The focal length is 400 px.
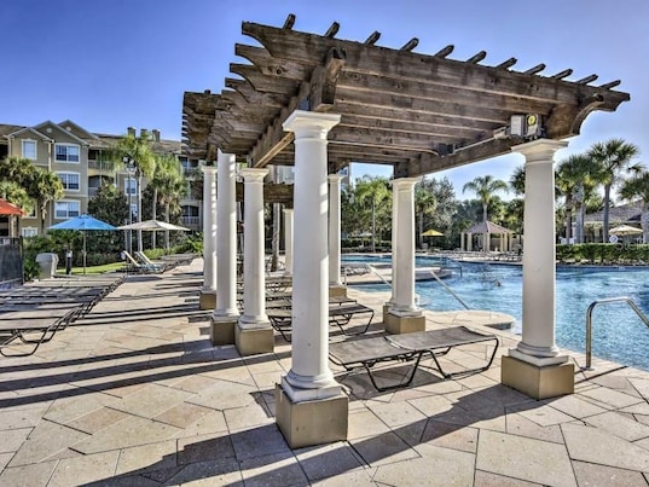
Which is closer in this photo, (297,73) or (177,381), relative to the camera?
(297,73)

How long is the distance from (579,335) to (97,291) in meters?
11.0

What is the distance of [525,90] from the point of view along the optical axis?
4.25 meters

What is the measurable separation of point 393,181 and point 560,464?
5.03m

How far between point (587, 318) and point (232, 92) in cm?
528

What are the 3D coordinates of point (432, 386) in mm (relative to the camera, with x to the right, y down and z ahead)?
(1251, 1671, 4796)

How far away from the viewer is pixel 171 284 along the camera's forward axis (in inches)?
535

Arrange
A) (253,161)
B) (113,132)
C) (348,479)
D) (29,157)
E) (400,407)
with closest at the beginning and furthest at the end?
(348,479), (400,407), (253,161), (29,157), (113,132)

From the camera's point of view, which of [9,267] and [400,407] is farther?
[9,267]

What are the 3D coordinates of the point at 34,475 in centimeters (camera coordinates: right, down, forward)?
(-213, 170, 281)

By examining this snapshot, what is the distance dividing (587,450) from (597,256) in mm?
25387

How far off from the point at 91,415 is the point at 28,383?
1.42m

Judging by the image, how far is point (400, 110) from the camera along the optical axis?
4.66m

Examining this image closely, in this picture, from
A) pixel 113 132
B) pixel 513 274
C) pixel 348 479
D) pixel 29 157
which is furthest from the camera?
pixel 113 132

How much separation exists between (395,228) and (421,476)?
4.53m

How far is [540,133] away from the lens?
15.3 ft

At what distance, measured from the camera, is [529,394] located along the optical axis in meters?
4.53

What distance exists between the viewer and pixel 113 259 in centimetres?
2565

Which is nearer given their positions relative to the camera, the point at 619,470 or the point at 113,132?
the point at 619,470

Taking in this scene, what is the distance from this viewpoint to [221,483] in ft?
9.27

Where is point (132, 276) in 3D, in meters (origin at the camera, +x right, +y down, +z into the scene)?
(-7.72, 1.31, 15.65)

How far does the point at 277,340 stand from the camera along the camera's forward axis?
21.7ft

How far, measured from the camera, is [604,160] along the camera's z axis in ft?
86.6
